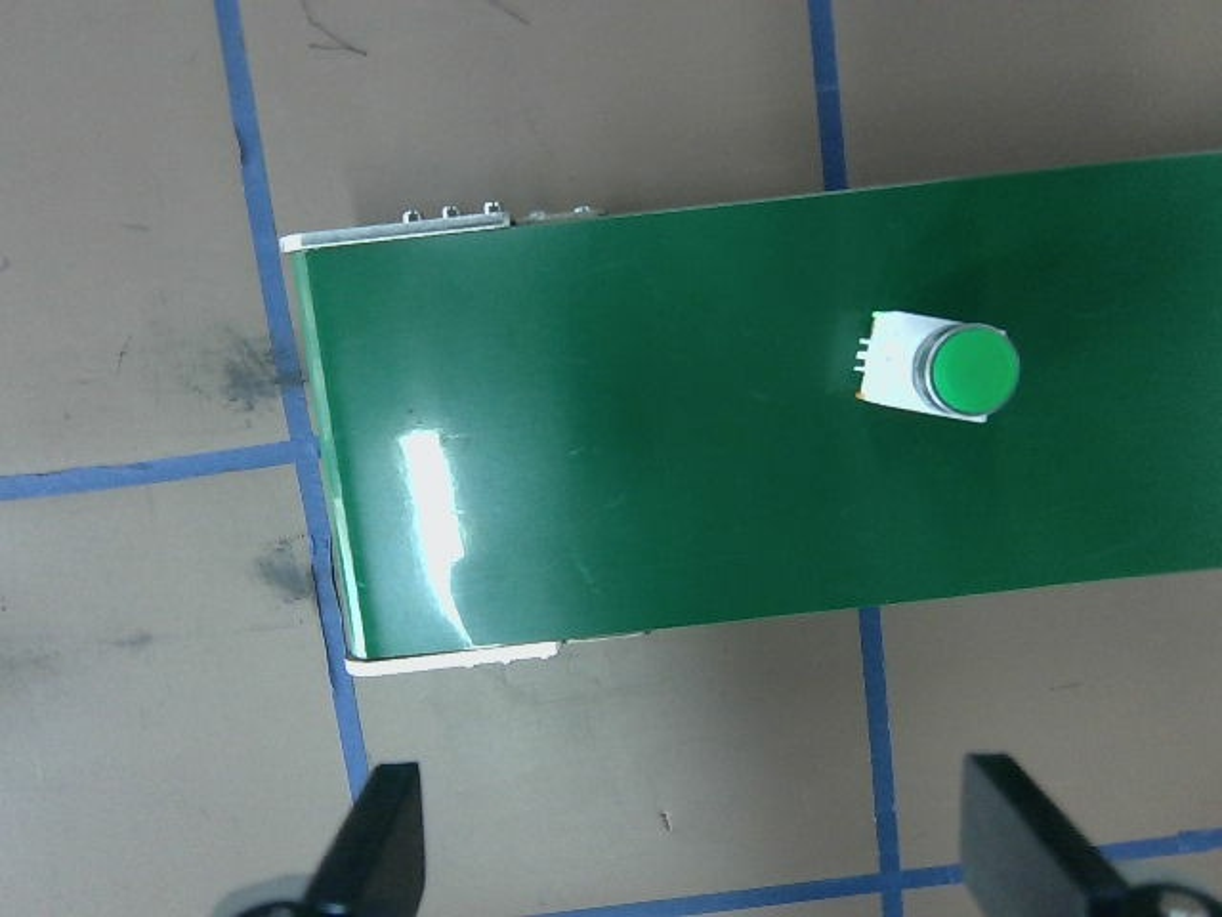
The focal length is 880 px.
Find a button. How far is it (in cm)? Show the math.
Location: (944, 367)
Edge pixels: (953, 411), (994, 329)
Size in pixels = √((994 − 953)² + (411 − 329)²) = 92 px
True size ≈ 2.7 cm
Depth = focal length × true size ÷ size in pixels = 880 × 2.7 ÷ 92 = 25.8 cm
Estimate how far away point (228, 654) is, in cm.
40.0
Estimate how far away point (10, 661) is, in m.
0.40
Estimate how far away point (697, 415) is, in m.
0.32
